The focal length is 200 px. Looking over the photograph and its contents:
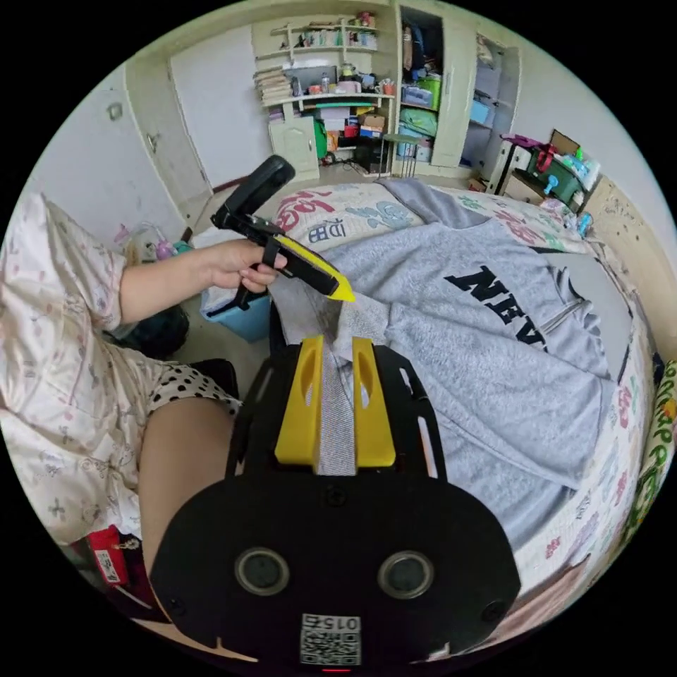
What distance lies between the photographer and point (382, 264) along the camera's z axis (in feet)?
1.668

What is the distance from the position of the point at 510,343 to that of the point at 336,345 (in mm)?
418

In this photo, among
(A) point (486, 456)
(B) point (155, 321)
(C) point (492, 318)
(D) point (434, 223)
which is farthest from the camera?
(B) point (155, 321)

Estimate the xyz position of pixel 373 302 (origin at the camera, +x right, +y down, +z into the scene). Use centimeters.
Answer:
(8.3, -9.5, 41.3)

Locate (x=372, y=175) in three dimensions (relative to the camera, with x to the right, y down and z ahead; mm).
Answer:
(570, -2535, 2293)

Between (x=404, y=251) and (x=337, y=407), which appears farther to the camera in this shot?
(x=404, y=251)

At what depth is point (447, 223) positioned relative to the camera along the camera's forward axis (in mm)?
595

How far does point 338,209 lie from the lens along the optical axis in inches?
25.74

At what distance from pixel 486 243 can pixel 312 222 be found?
0.639 m

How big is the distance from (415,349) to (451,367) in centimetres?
8.5

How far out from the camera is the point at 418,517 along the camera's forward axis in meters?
0.039

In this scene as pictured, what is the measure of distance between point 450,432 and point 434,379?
10.8cm

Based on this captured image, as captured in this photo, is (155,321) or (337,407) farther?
(155,321)

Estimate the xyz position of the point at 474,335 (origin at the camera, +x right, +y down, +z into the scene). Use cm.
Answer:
(31.8, -2.6, 38.6)

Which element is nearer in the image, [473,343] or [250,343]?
[473,343]

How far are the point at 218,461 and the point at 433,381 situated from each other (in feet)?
1.450

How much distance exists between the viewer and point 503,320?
1.304 feet

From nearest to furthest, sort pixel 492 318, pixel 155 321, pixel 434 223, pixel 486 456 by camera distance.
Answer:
pixel 486 456 < pixel 492 318 < pixel 434 223 < pixel 155 321

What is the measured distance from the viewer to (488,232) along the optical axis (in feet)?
1.906

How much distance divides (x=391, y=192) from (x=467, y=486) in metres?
1.089

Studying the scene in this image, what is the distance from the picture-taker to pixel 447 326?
1.291 ft

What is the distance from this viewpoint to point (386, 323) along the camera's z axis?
40.1 cm

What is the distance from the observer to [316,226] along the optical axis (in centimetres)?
60.8
